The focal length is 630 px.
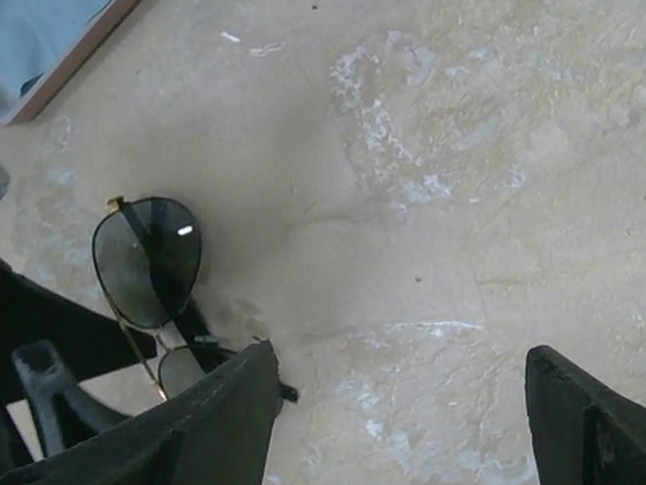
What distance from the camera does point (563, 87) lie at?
0.247 meters

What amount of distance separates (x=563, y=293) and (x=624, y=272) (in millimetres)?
27

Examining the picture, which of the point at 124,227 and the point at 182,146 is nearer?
the point at 182,146

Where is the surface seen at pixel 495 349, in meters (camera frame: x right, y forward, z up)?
(0.081, 0.286, -0.050)

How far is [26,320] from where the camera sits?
0.296 m

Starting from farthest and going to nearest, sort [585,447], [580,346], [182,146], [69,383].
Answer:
1. [182,146]
2. [580,346]
3. [69,383]
4. [585,447]

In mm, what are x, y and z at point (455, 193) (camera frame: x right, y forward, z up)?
(58, 276, 22)

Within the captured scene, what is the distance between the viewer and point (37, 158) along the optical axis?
14.31 inches

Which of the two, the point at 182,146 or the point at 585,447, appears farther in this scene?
the point at 182,146

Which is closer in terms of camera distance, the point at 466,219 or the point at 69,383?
the point at 69,383

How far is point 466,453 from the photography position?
0.306 m

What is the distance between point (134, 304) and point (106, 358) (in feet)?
0.136

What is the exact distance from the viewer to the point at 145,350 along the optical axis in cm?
34.3

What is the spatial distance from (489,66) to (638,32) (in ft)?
0.190

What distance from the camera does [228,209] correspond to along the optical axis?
0.324 meters

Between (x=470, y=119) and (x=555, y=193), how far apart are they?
0.156 feet

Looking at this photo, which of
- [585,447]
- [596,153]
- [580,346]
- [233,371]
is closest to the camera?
[585,447]

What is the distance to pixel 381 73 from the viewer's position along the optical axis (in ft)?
0.905

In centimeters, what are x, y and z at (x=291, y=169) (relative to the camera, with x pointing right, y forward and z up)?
(-1.4, 30.5, 3.4)

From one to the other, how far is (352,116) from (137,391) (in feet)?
0.693

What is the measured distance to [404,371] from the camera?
1.011 feet

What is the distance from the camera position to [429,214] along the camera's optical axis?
0.283 m

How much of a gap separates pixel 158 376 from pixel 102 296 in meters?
0.060
